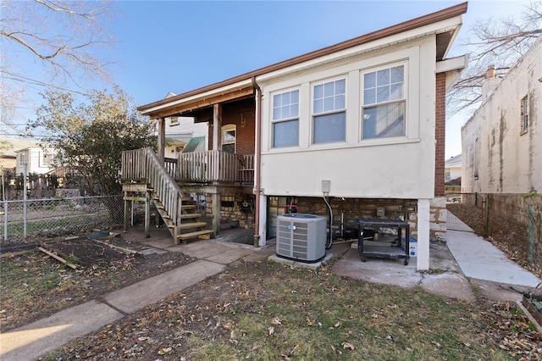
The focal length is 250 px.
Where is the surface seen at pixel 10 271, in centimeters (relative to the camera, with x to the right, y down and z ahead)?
(-478, 167, 459)

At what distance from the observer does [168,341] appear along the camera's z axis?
8.54ft

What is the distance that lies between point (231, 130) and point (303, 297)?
8093 mm

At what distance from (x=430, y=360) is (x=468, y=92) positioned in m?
22.3

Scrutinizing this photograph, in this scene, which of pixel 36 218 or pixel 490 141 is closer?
pixel 36 218

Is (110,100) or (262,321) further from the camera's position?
(110,100)

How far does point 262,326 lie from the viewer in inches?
112

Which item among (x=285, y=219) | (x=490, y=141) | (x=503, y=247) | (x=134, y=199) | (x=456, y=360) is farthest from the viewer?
(x=490, y=141)

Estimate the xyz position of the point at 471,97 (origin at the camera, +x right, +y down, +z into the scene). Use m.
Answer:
(14.87, -6.19, 18.55)

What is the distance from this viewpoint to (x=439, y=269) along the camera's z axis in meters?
4.73

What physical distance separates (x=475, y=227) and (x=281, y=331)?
1018 centimetres

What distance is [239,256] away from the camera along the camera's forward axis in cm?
571

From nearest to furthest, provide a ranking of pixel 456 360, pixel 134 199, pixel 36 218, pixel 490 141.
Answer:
pixel 456 360 → pixel 134 199 → pixel 36 218 → pixel 490 141

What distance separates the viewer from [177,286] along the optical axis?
13.5 feet

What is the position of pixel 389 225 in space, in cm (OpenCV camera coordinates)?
(229, 88, 485)

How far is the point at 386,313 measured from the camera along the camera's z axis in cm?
314

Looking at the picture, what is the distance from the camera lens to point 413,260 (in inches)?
211

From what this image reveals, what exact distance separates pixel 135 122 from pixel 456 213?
16535 millimetres

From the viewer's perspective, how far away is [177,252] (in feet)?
19.8

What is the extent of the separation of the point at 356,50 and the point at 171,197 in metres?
5.79

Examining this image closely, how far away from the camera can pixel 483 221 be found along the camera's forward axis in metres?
8.36

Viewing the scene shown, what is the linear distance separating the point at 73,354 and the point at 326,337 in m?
2.52

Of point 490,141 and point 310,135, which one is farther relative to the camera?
point 490,141
